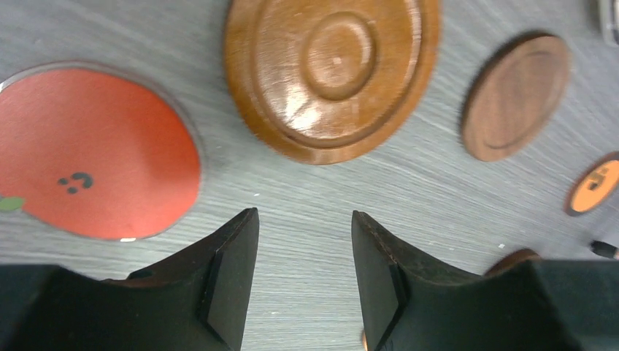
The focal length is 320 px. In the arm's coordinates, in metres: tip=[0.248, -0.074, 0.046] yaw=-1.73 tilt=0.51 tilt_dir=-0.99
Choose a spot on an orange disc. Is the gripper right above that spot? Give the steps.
Orange disc: at (99, 159)
Spot straight below the gripper: (278, 177)
Gap right in the picture ≈ -0.081 m
Gap up in the picture ≈ 0.029 m
Picture right, in the arm's axes = (cos(yaw), sin(yaw)) = (cos(-1.73), sin(-1.73)) = (-0.159, -0.987)
Picture up, in the arm's axes = (-sin(yaw), cos(yaw)) = (0.987, -0.159)
Move = gap right × picture right + gap up × picture up = -0.081 × (-0.159, -0.987) + 0.029 × (0.987, -0.159) = (0.042, 0.075) m
New position = tip + move = (0.248, -0.074) + (0.042, 0.075) = (0.290, 0.001) m
Distance to move = √(0.042² + 0.075²) = 0.086 m
Lined up (within 0.02 m)? 0.086 ≥ 0.02, so no
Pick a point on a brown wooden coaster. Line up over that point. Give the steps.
Brown wooden coaster: at (519, 87)
Spot straight below the gripper: (278, 177)
Gap right in the picture ≈ 0.167 m
Gap up in the picture ≈ 0.038 m
Picture right, in the arm's axes = (cos(yaw), sin(yaw)) = (cos(-1.73), sin(-1.73)) = (-0.159, -0.987)
Picture up, in the arm's axes = (-sin(yaw), cos(yaw)) = (0.987, -0.159)
Move = gap right × picture right + gap up × picture up = 0.167 × (-0.159, -0.987) + 0.038 × (0.987, -0.159) = (0.011, -0.171) m
New position = tip + move = (0.248, -0.074) + (0.011, -0.171) = (0.259, -0.245) m
Distance to move = √(0.011² + (-0.171)²) = 0.171 m
Lined up before moving (within 0.02 m)? 0.171 ≥ 0.02, so no
